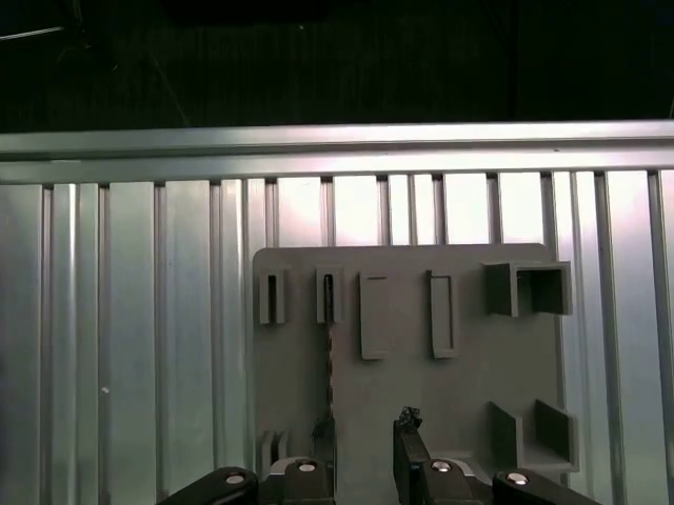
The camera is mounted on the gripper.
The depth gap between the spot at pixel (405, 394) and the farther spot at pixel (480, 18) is 85.4 cm.
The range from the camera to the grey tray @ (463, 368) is 28.6 cm.
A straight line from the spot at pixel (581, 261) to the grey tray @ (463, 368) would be 11.7 cm long.
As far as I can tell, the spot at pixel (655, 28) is 114.3 cm from the camera.
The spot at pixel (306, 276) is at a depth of 28.6 cm.
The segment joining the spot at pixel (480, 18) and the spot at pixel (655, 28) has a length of 48.5 cm.
